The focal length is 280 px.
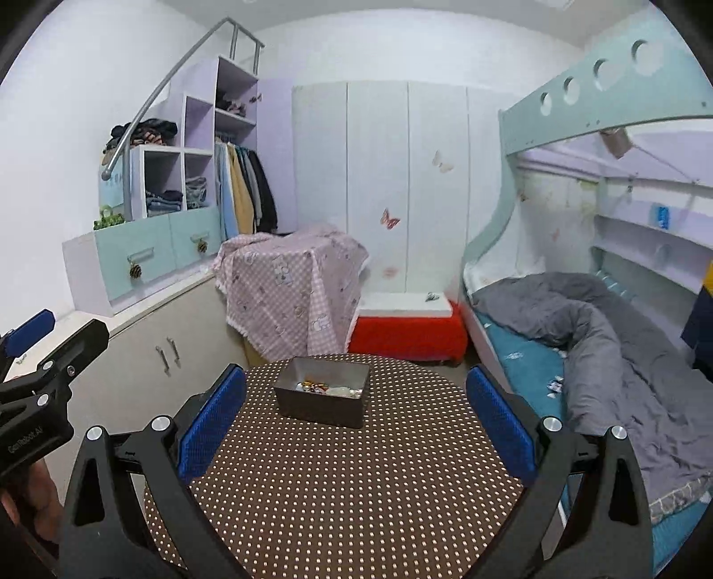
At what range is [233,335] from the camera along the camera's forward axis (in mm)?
1268

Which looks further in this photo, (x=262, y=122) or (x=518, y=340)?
(x=262, y=122)

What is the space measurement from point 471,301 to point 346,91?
156.4 centimetres

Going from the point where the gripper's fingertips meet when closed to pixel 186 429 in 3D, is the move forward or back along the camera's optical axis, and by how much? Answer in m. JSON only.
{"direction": "back", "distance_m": 0.064}

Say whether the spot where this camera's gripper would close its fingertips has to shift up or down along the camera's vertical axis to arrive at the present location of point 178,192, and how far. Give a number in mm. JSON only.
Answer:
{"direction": "up", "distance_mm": 465}

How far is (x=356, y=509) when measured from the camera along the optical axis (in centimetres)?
26.0

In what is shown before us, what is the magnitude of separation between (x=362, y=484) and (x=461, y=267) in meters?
1.69

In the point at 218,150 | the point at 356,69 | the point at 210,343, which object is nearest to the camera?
the point at 210,343

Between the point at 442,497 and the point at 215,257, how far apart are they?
132.8 cm

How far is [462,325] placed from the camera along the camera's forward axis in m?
1.56

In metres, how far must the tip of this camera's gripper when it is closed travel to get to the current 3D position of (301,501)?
0.28

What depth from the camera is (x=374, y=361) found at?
22.73 inches

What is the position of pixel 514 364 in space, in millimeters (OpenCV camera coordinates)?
(643, 300, 949)

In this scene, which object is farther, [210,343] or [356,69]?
[356,69]

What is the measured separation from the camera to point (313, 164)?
1668mm

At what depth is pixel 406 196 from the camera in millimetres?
1676

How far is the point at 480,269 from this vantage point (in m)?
1.69

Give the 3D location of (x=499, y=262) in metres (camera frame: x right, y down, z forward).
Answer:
(0.991, -0.192, 1.703)

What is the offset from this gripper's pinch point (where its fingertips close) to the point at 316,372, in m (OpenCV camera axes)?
(-0.073, 0.114, 0.361)

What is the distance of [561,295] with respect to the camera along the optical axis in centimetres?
120.9

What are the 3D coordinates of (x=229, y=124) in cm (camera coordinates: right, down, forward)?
(-77.0, -102.1, 133.8)

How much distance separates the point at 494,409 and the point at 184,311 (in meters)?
1.10

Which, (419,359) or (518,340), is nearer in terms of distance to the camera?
(518,340)

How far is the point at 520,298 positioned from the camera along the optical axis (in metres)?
1.31

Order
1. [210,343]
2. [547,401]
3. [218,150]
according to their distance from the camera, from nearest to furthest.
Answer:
[547,401], [210,343], [218,150]

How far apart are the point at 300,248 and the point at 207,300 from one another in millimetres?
471

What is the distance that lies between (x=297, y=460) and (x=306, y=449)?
2.5cm
